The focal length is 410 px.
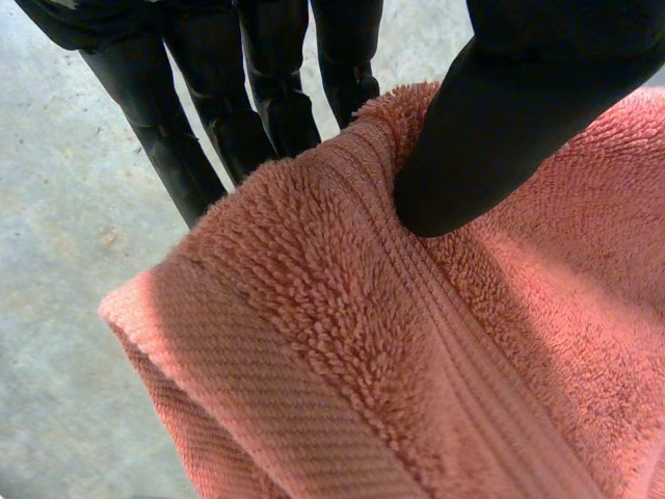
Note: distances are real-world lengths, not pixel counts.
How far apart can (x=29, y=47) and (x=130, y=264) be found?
1.079 feet

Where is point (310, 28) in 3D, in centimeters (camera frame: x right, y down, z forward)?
(-4.1, -39.5, 71.3)

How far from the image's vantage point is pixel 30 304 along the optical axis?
566 mm

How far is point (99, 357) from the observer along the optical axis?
23.43 inches

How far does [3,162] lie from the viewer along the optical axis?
0.56 m

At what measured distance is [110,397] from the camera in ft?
1.97

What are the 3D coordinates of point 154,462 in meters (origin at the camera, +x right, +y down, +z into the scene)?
(-0.275, 0.321, 0.620)

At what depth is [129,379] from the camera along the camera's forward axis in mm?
609

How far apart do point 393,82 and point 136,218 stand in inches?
20.22

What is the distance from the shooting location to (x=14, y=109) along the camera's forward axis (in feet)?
1.83

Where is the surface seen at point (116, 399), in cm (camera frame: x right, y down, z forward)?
(-32.3, 21.9, 60.3)

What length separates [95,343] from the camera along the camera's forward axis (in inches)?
23.34

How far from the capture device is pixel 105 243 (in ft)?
1.96

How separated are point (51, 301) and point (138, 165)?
23.1 centimetres

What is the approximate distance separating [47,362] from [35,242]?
0.557ft

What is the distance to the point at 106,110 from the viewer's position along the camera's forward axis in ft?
1.96

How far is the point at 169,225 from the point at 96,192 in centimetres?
11.1

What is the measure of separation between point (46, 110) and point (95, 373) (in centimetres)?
38.3
